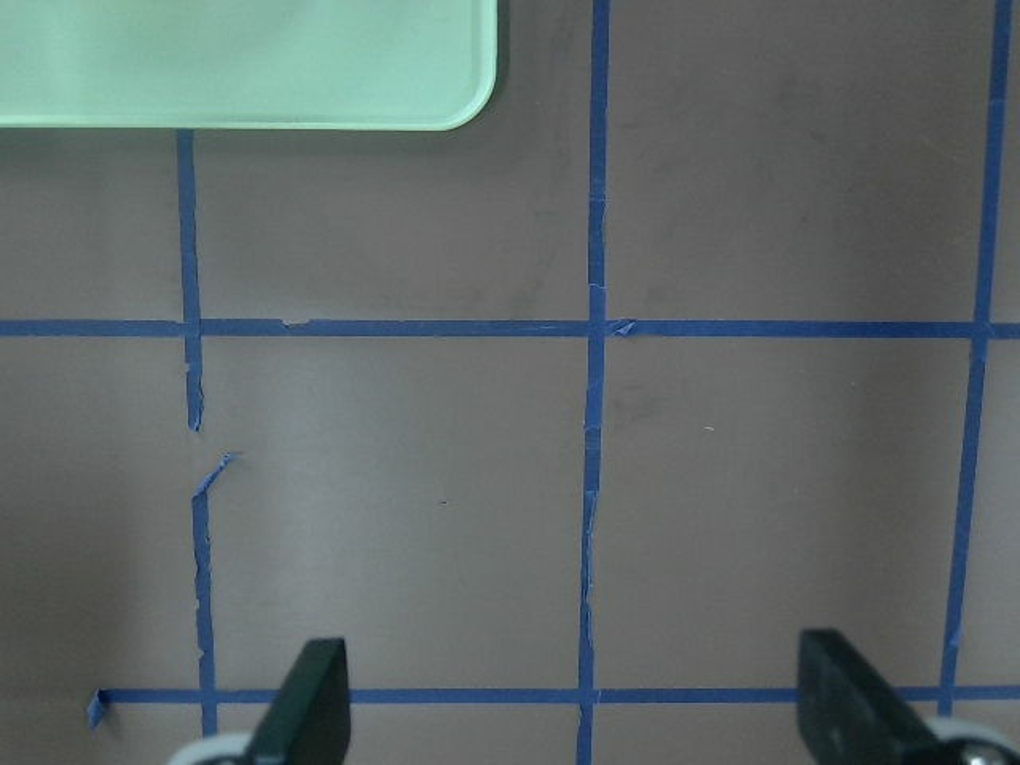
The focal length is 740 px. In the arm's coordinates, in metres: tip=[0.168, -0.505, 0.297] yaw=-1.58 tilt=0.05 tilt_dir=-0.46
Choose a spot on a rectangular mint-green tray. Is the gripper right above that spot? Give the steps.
Rectangular mint-green tray: pixel (341, 64)
Where the gripper would land: (527, 450)
Offset right in the image ≈ -0.102 m
Offset up in the image ≈ 0.225 m
Image right, in the arm's axes = (cos(yaw), sin(yaw)) = (cos(-1.58), sin(-1.58)) = (-0.009, -1.000)
Image up, in the arm's axes = (-sin(yaw), cos(yaw)) = (1.000, -0.009)
Move = offset right · image right + offset up · image up = -0.102 · (-0.009, -1.000) + 0.225 · (1.000, -0.009) = (0.226, 0.100) m
Goal = tip + move = (0.168, -0.505) + (0.226, 0.100) = (0.394, -0.405) m
Length of the move = √(0.226² + 0.100²) = 0.247 m
Lined up (within 0.02 m)? 0.247 ≥ 0.02, so no
